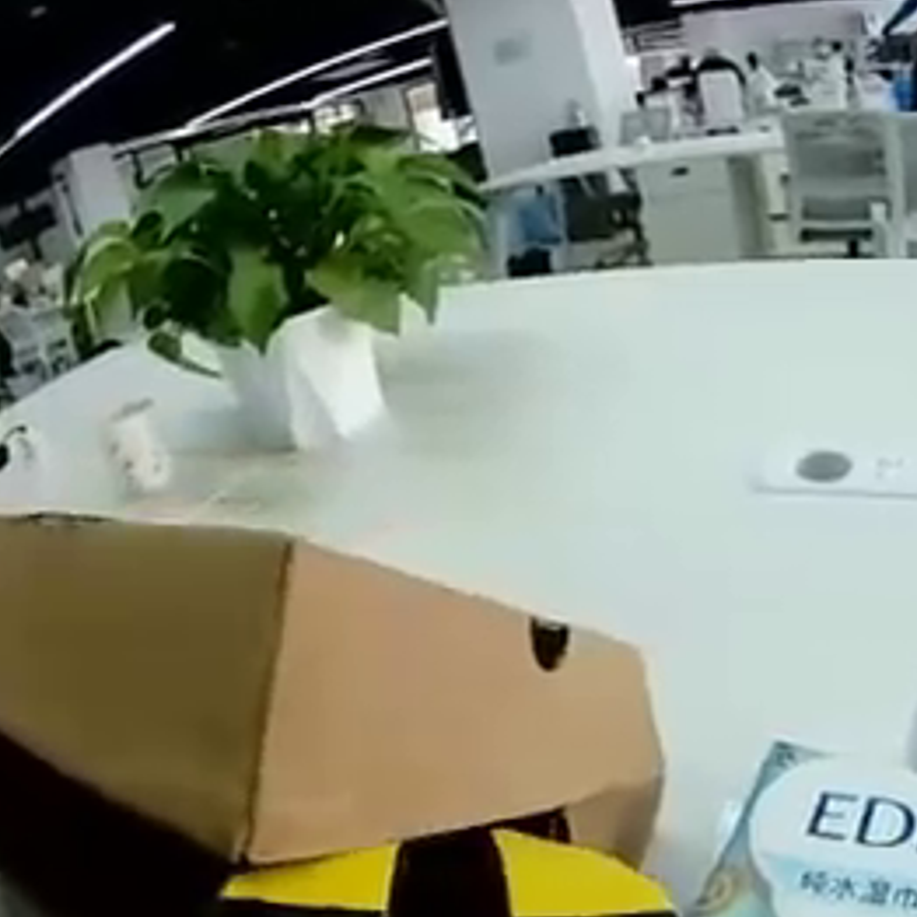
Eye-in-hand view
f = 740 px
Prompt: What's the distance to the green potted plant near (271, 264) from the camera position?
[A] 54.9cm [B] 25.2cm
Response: A

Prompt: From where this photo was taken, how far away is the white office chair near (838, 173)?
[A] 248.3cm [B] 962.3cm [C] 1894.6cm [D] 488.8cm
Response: A

